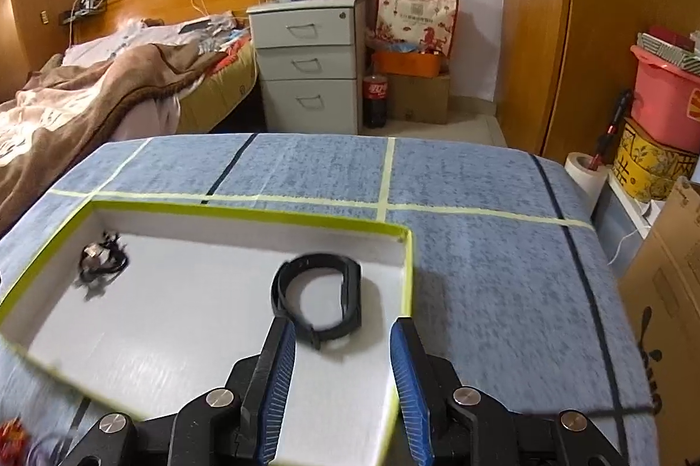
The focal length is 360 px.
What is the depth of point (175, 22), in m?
1.511
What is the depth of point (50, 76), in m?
1.311
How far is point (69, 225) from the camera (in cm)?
24.9
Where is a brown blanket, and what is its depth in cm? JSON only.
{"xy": [63, 113], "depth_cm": 82.9}
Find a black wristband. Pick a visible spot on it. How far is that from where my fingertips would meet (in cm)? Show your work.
Where the fingertips would meet: pixel (343, 338), depth ≈ 12.9 cm
Black wristband: pixel (350, 298), depth ≈ 19.9 cm
Forward = object depth - fingertip depth = 19.9 - 12.9 = 7.0 cm
Right of the fingertips ≈ 0.5 cm
Down from the fingertips ≈ -0.3 cm
Total distance = sqrt(forward^2 + right^2 + down^2) = sqrt(7.0^2 + 0.5^2 + (-0.3)^2) = 7.0 cm
